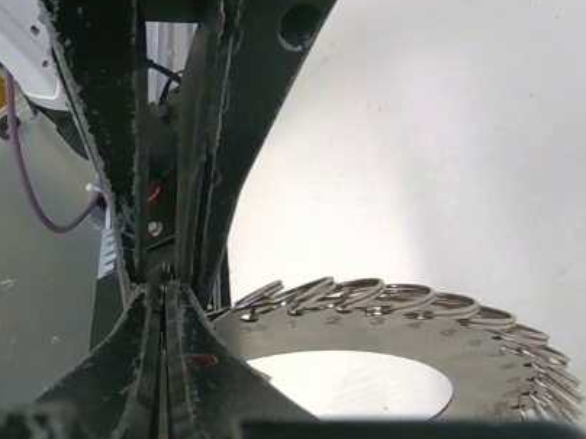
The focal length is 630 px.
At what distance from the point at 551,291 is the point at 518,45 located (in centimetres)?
18.3

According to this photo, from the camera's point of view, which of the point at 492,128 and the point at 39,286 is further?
the point at 39,286

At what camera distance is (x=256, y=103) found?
12.1 centimetres

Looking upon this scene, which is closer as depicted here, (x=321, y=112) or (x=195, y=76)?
(x=195, y=76)

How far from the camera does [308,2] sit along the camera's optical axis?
109 millimetres

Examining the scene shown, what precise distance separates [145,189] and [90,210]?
0.534 meters

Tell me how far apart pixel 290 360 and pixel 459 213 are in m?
0.141

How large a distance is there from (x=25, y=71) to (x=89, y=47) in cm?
42.1

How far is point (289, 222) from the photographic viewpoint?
48.3 cm

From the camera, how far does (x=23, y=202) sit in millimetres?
736

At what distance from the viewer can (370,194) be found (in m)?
0.456

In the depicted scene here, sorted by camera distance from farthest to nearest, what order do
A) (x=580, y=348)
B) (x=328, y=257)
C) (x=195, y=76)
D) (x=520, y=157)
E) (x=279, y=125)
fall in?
(x=279, y=125) > (x=328, y=257) > (x=520, y=157) > (x=580, y=348) > (x=195, y=76)

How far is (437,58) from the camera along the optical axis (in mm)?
488

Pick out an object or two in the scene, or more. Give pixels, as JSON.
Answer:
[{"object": "keyring", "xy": [483, 354]}]

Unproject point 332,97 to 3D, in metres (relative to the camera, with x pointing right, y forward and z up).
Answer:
(0.030, 0.528, 0.100)

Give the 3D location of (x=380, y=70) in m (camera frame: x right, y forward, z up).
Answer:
(0.066, 0.514, 0.117)

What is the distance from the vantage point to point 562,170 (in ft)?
1.289

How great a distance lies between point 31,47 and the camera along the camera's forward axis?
46.1cm
